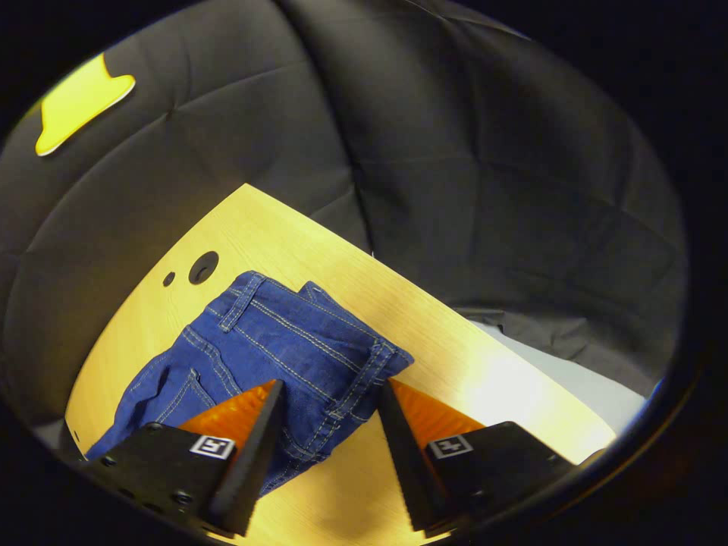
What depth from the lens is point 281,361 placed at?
0.151m

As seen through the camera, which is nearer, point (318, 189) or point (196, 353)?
point (196, 353)

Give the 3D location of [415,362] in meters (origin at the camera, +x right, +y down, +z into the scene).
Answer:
(0.037, 0.067, 0.150)

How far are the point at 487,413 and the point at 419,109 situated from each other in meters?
0.441

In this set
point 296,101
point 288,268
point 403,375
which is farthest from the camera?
point 296,101

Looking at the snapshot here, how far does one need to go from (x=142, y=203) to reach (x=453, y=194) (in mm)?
519

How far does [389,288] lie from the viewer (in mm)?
187

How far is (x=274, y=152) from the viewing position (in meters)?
0.364

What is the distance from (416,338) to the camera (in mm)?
160

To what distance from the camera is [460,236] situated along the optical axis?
47.6cm

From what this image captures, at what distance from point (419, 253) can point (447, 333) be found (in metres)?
0.440

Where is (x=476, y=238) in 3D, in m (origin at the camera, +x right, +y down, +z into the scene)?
(0.233, -0.079, 0.456)

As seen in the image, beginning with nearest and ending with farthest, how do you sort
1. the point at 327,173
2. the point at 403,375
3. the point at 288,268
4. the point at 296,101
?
the point at 403,375, the point at 288,268, the point at 296,101, the point at 327,173

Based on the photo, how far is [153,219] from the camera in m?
0.263

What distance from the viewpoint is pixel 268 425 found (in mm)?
83

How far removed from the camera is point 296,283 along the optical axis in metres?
0.208

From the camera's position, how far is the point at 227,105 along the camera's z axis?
23.8cm

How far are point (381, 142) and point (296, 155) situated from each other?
0.161 meters

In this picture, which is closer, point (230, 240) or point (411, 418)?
point (411, 418)

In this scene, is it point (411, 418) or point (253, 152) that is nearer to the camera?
point (411, 418)

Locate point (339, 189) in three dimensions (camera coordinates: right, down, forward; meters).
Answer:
(-0.048, -0.205, 0.498)

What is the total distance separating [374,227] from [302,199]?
0.202 metres

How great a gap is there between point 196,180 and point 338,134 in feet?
0.937
